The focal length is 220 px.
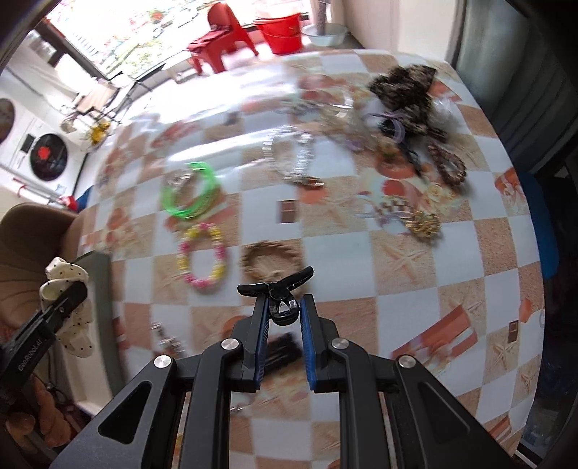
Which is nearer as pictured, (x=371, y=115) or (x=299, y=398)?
(x=299, y=398)

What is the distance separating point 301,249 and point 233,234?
7.7 centimetres

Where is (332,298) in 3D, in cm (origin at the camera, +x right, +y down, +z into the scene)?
(4.6, 4.8, 20.0)

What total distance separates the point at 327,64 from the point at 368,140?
7.17 inches

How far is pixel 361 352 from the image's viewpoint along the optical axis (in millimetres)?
71

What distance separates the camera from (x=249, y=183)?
249mm

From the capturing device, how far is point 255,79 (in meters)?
0.288

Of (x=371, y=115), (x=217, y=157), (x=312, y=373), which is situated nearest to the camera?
(x=312, y=373)

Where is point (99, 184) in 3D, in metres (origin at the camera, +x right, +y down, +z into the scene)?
(-0.404, -0.136, 0.348)

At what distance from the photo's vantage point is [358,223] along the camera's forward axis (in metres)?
0.210

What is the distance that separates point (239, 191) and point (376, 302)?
0.190 metres

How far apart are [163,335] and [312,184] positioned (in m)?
0.252

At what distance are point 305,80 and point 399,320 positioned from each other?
338mm

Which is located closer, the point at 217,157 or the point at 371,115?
the point at 371,115

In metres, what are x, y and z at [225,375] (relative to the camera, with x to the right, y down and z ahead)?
(-0.019, 0.043, 0.064)

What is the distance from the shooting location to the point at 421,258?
18.7 cm

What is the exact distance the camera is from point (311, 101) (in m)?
0.255

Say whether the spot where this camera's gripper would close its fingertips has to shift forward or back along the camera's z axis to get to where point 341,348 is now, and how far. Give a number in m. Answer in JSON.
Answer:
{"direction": "back", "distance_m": 0.055}

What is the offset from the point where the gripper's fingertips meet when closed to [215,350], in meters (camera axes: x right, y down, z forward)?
(-0.026, 0.002, -0.056)

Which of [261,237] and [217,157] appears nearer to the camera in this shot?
[261,237]

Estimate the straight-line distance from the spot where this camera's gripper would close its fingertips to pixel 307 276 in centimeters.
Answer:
2.3

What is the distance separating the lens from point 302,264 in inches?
8.41

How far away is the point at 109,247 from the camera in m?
0.292

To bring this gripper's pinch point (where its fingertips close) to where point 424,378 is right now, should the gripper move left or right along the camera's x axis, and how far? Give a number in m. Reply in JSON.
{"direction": "right", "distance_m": 0.046}

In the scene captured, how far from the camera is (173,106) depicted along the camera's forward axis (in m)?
0.327

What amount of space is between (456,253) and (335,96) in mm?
249

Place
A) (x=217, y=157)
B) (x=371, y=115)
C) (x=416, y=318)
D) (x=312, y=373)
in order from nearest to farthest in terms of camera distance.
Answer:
(x=312, y=373), (x=416, y=318), (x=371, y=115), (x=217, y=157)
